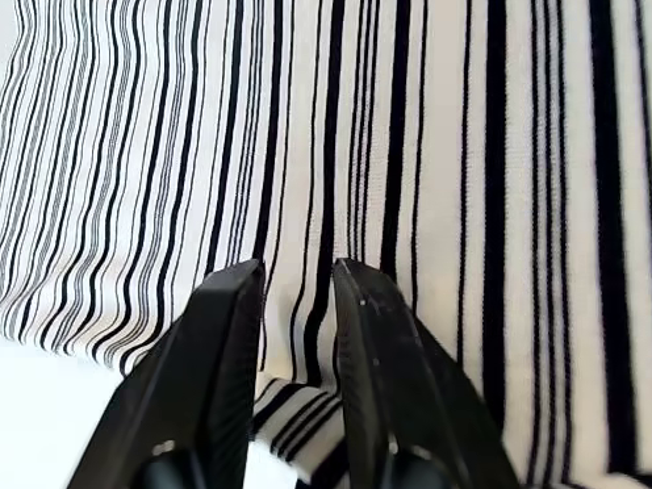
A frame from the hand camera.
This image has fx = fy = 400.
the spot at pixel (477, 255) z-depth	90 mm
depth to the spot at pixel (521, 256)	86 mm
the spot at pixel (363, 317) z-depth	70 mm
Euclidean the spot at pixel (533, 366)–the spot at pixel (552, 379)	4 mm
